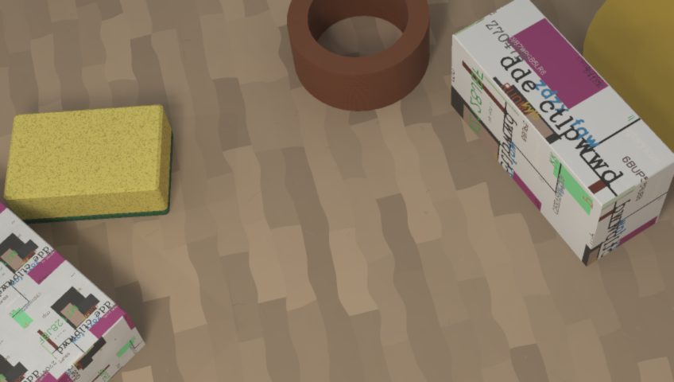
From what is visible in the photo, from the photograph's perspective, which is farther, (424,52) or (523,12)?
(424,52)

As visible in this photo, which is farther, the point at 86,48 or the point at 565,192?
the point at 86,48

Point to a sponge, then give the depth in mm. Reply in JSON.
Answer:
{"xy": [90, 165], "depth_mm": 810}

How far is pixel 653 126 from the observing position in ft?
2.71

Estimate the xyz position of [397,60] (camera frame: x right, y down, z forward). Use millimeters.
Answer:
(44, -95, 825)

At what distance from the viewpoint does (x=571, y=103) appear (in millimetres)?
748

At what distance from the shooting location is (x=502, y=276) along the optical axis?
786 millimetres

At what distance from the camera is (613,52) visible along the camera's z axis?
0.86 meters

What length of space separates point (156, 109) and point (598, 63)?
0.33m

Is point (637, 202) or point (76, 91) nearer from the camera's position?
point (637, 202)

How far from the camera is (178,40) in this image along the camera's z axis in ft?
2.99

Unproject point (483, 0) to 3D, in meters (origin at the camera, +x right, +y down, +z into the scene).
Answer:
(0.117, -0.152, 0.907)

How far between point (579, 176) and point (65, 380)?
352mm

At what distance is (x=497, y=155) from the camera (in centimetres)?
82.7

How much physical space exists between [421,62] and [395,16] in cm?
5.6

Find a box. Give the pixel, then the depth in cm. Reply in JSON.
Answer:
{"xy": [559, 130], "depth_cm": 73.9}

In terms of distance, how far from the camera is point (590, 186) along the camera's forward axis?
71.6cm

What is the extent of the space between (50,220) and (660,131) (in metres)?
0.45

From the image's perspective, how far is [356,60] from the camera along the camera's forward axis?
0.83 m
